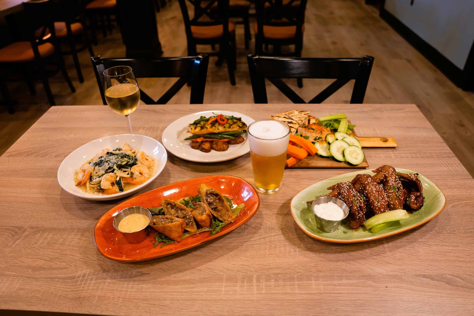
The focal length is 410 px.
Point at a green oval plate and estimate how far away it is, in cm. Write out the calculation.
Position in the image: (362, 233)
Endpoints: (292, 215), (443, 207)
Span in the image = sqrt((443 - 292)^2 + (215 - 207)^2) = 151 px
Actual span: about 29.4 cm
Depth = focal length * actual span / span in the image = 410 * 29.4 / 151 = 79.8 cm
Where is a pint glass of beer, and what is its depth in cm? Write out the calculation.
Position in the image: (268, 154)
Endpoints: (268, 119), (268, 193)
Span in the image = 193 - 119 = 74 px
Actual span: about 14.9 cm
Depth = focal length * actual span / span in the image = 410 * 14.9 / 74 = 82.6 cm
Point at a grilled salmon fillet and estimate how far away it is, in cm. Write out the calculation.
Position in the image: (216, 127)
Endpoints: (188, 129), (246, 125)
Span in the image = sqrt((246 - 188)^2 + (129 - 125)^2) = 58 px
Actual span: about 14.9 cm
Depth = focal length * actual span / span in the image = 410 * 14.9 / 58 = 105.3 cm
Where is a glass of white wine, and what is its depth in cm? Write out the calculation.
Position in the image: (122, 91)
Endpoints: (115, 66), (131, 133)
Span in the image = sqrt((131 - 115)^2 + (133 - 66)^2) = 69 px
Actual span: about 16.3 cm
Depth = focal length * actual span / span in the image = 410 * 16.3 / 69 = 96.9 cm
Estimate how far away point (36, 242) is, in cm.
79.3
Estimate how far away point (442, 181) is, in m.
0.908
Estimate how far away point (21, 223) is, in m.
0.834
